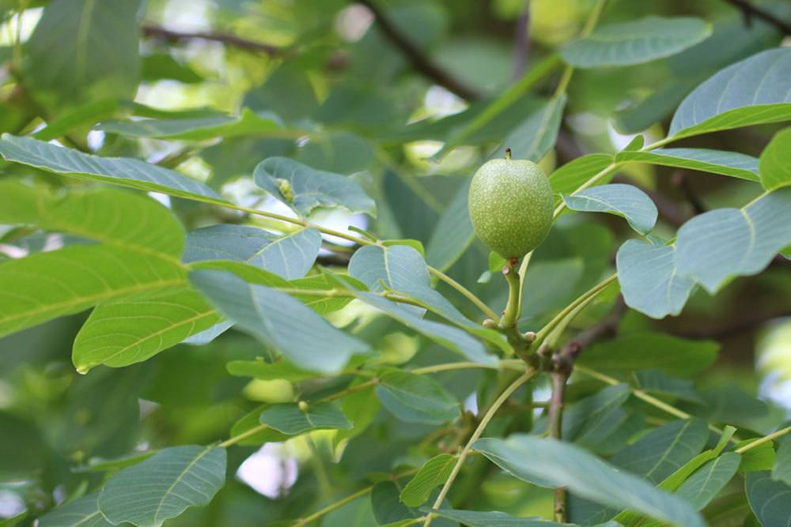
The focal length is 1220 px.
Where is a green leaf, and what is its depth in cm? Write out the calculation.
Location: (195, 127)
Edge pixels: (94, 129), (279, 124)
Apparent span = √((279 − 94)² + (129 − 124)²) = 185 px
Actual span ≈ 9.9 cm
Depth = focal length × actual span ÷ apparent span = 1220 × 9.9 ÷ 185 = 65.3 cm
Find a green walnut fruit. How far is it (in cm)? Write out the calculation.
Location: (511, 205)
Edge pixels: (506, 151), (516, 257)
Apparent span = √((516 − 506)² + (257 − 151)²) = 106 px
Actual span ≈ 4.2 cm
Depth = focal length × actual span ÷ apparent span = 1220 × 4.2 ÷ 106 = 48.3 cm
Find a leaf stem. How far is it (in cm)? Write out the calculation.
Location: (376, 382)
Edge pixels: (221, 443), (523, 363)
Apparent span = √((523 − 221)² + (443 − 363)²) = 312 px
Actual span ≈ 14.4 cm
Depth = focal length × actual span ÷ apparent span = 1220 × 14.4 ÷ 312 = 56.3 cm
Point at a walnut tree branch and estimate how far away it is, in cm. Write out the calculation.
Location: (209, 36)
Edge pixels: (141, 28), (283, 50)
Apparent span = √((283 − 141)² + (50 − 28)²) = 144 px
Actual span ≈ 11.3 cm
Depth = focal length × actual span ÷ apparent span = 1220 × 11.3 ÷ 144 = 95.7 cm
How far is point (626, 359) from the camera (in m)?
0.68
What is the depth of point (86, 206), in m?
0.41
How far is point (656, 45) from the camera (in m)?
0.69
